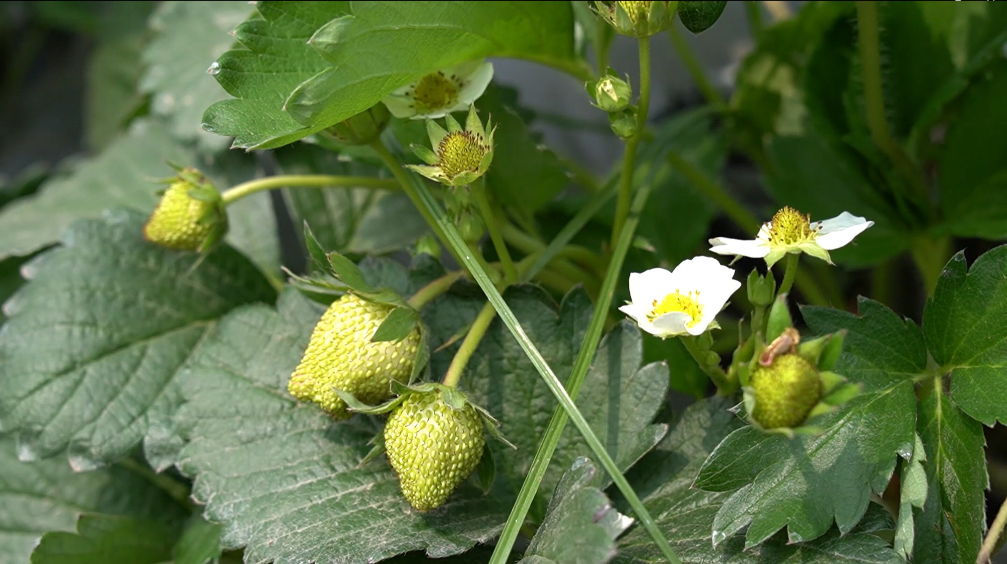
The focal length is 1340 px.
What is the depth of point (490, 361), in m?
0.253
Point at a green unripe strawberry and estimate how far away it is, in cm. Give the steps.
Position in the image: (351, 357)
Opposite edges: (297, 398), (417, 328)
Size in pixels = √((417 - 297)² + (398 - 328)²) = 139 px
Physical size ≈ 2.4 cm
Distance = focal length × physical size / size in pixels = 1340 × 2.4 / 139 = 23.1 cm
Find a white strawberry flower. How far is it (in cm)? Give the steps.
Position in the image: (794, 237)
Opposite edges: (710, 249), (873, 223)
Size in pixels = √((873 - 710)² + (249 - 223)²) = 165 px
Physical size ≈ 2.8 cm
Distance = focal length × physical size / size in pixels = 1340 × 2.8 / 165 = 22.7 cm
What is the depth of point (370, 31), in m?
0.234
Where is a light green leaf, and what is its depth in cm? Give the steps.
Position in the image: (831, 453)
Opposite edges: (724, 540), (917, 328)
Size in pixels = √((917 - 724)² + (540 - 328)²) = 287 px
Physical size ≈ 4.8 cm
Distance = focal length × physical size / size in pixels = 1340 × 4.8 / 287 = 22.4 cm
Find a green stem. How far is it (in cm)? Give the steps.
Position in the image: (633, 140)
Opposite edges: (613, 247), (649, 39)
Size in pixels = √((649 - 613)² + (247 - 39)²) = 211 px
Physical size ≈ 3.9 cm
Distance = focal length × physical size / size in pixels = 1340 × 3.9 / 211 = 24.8 cm
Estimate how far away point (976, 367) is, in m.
0.233
